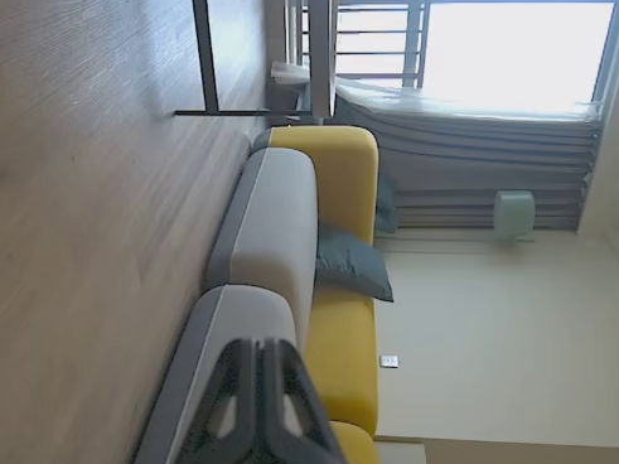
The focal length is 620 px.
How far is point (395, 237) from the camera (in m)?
3.950
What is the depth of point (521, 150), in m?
3.649
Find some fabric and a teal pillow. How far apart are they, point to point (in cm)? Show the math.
Fabric: pixel (459, 156), depth ≈ 373.6 cm
Teal pillow: pixel (352, 267), depth ≈ 289.7 cm
Gap in the image plane ≈ 102.2 cm
Depth gap = 373.6 - 289.7 = 83.9 cm
Straight-line distance = √(gap in the image plane² + depth gap²) = √(102.2² + 83.9²) = 132.2 cm
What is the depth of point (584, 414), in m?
2.644
